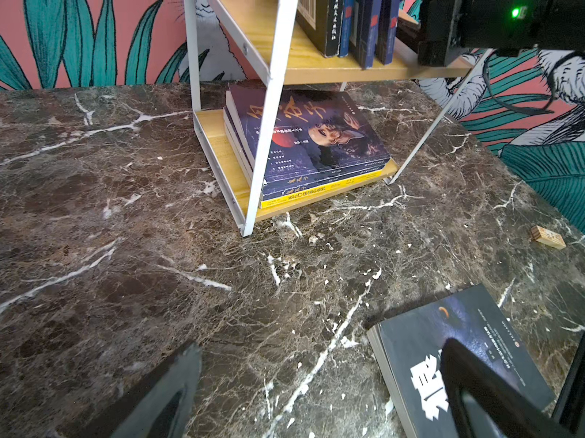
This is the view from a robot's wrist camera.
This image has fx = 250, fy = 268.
If they were matching objects, which would take up fewer pixels in this wrist-camera shot, the black wolf-eye book at (319, 14) or the yellow book at (334, 186)? Format: JSON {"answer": "the yellow book"}
Which statement about distance from the camera is true: the black wolf-eye book at (319, 14) is nearer or the yellow book at (334, 186) is nearer? Format: JSON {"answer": "the black wolf-eye book is nearer"}
